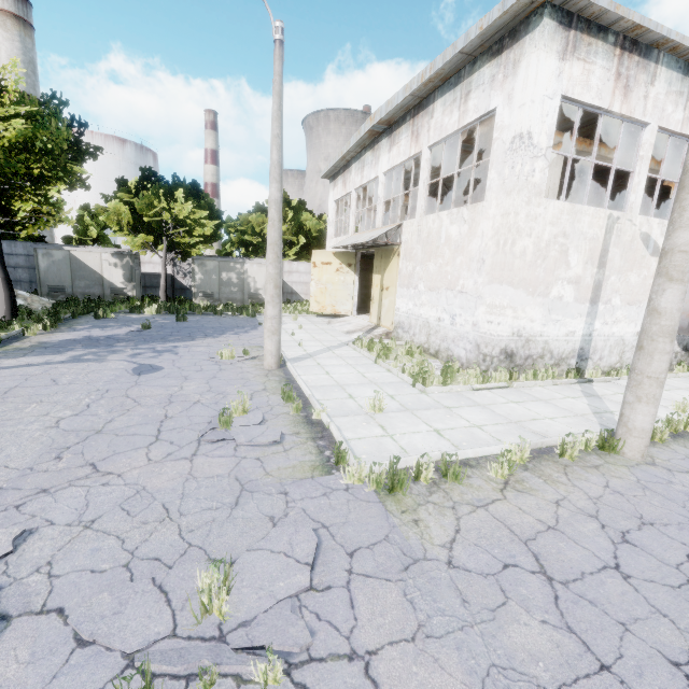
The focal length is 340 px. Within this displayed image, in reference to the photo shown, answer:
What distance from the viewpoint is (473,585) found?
3393 mm

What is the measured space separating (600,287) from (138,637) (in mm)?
13826

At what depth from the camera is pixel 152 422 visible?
251 inches

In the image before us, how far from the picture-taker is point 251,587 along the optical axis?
320 cm

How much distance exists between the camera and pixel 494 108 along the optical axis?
10.3 metres

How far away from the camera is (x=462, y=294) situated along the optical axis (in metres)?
11.6

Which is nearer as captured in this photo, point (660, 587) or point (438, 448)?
point (660, 587)

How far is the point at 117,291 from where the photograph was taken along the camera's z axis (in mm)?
23344

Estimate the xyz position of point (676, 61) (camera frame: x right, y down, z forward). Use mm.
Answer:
(9995, -8504, 10367)

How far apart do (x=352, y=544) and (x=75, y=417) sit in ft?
18.9

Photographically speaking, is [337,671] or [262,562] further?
[262,562]

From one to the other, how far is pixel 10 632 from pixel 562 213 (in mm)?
13204

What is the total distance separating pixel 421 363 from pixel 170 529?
8224 mm

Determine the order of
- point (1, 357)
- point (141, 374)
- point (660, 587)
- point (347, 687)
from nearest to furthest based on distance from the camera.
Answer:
point (347, 687) < point (660, 587) < point (141, 374) < point (1, 357)

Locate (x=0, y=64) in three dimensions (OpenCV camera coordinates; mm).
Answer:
(-53385, -43527, 53469)

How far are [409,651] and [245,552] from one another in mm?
1756

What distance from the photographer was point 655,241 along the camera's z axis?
38.4 feet

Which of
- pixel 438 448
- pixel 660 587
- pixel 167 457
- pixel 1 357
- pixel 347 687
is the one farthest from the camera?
pixel 1 357

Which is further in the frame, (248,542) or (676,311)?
(676,311)

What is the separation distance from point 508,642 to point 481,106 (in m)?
13.0

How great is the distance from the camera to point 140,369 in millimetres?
9430

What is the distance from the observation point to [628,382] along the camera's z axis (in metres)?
6.21

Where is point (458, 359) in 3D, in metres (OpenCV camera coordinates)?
(3.92, 0.50, 11.89)
